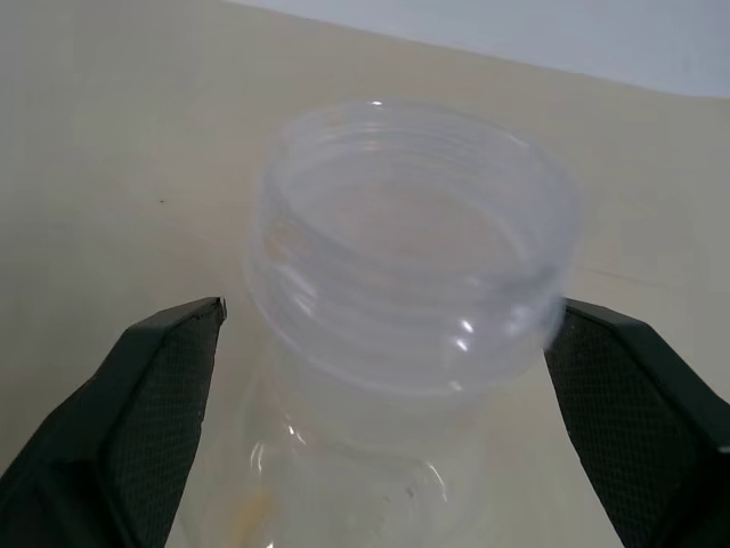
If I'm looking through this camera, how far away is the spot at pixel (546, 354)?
0.09 metres from the camera.
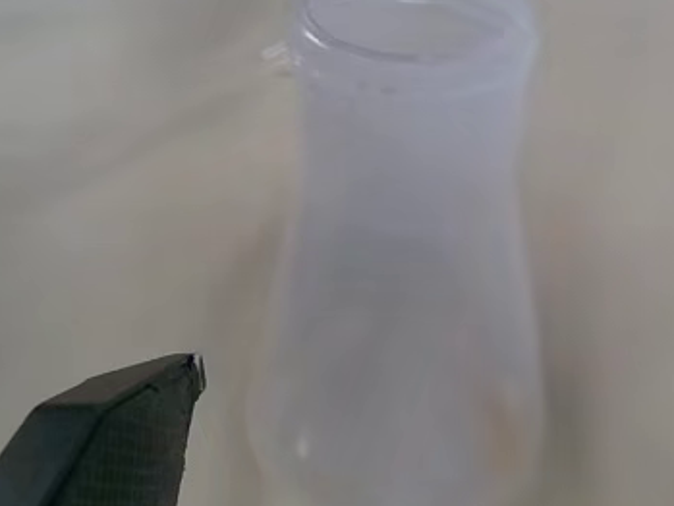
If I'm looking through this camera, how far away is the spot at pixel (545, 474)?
0.19 metres from the camera.
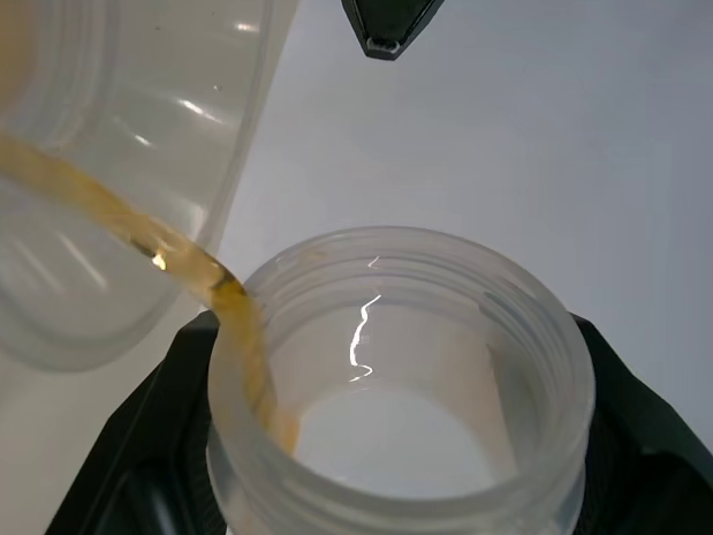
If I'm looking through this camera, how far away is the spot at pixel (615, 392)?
0.07 metres from the camera.
